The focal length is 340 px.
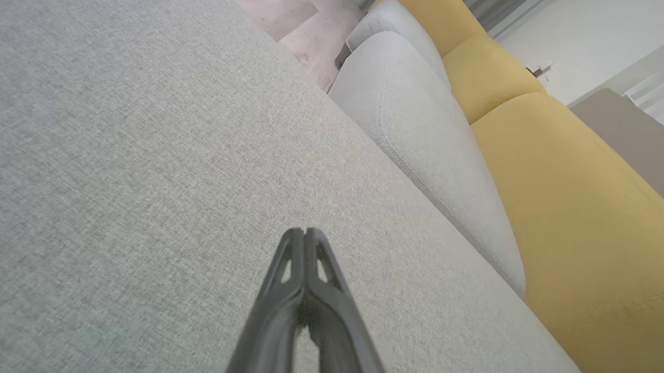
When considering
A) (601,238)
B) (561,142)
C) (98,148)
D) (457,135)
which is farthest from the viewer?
(561,142)

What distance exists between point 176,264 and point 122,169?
0.05 meters

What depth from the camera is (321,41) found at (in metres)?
1.89

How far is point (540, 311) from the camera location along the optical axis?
2.613 feet

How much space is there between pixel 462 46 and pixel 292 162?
2.69m

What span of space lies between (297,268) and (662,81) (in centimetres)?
223.1

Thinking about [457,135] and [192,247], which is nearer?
[192,247]

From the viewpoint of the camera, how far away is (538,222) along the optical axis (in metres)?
0.98

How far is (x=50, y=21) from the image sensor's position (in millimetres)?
182

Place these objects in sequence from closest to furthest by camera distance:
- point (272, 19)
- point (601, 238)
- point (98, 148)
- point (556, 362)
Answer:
point (98, 148) → point (556, 362) → point (601, 238) → point (272, 19)

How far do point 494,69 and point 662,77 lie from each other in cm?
71.4

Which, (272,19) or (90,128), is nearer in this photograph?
(90,128)

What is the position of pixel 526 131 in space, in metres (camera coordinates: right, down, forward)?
(0.726, -0.204, 1.349)

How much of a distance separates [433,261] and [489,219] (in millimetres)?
503

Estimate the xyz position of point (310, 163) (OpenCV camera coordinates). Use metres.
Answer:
(-0.018, -0.018, 0.280)

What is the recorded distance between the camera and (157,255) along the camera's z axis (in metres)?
0.15

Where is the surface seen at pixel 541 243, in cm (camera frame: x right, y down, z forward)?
(54.9, 15.2, 92.5)

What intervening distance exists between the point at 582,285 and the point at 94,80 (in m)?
0.95

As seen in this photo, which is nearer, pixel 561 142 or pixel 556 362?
pixel 556 362

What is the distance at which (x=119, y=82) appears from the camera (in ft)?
0.62

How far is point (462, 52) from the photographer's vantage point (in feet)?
8.24

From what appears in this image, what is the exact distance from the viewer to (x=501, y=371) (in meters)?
0.32

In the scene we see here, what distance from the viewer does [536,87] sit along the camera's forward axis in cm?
163.6
